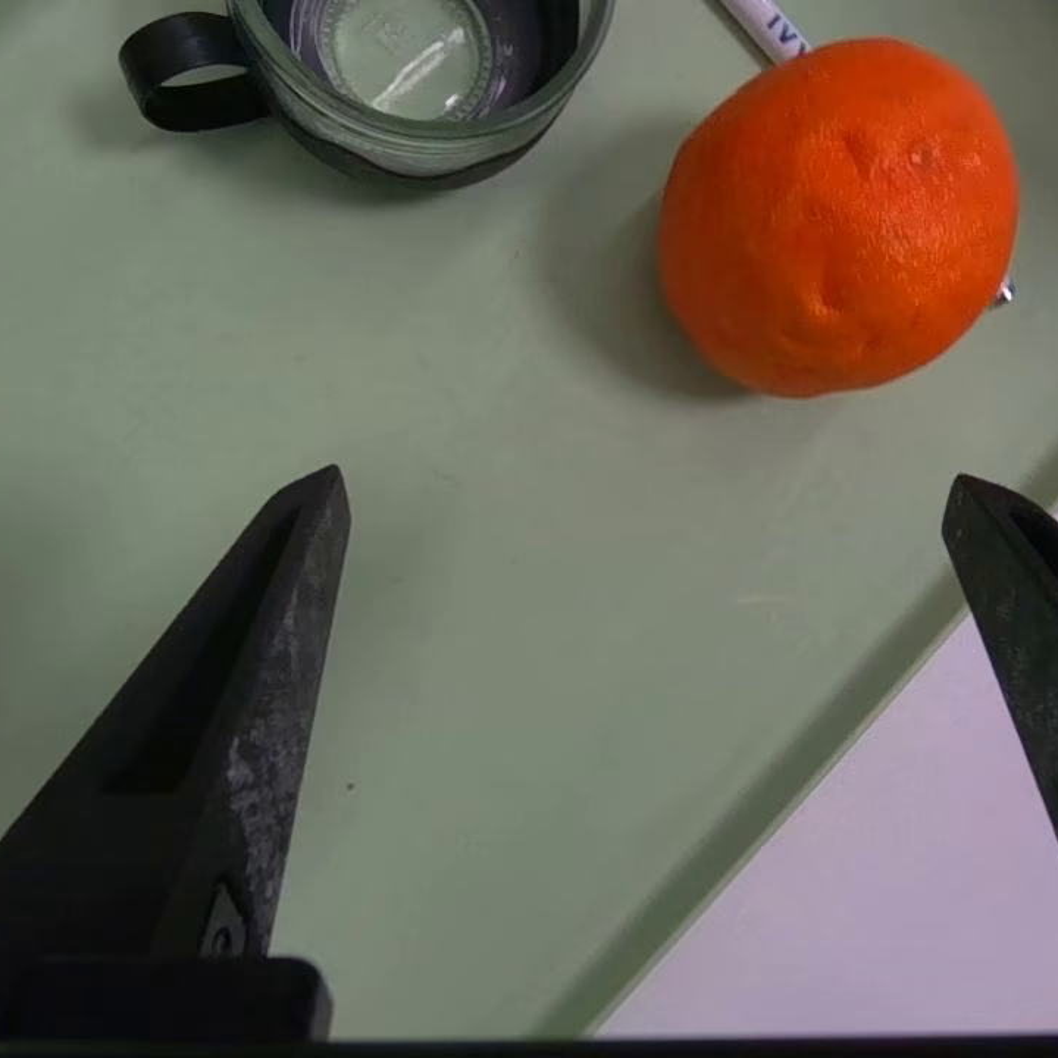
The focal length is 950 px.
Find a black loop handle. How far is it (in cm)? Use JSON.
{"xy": [184, 41], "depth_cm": 18.1}
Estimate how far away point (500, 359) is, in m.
0.23
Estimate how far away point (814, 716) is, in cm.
25.9
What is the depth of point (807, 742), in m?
0.26
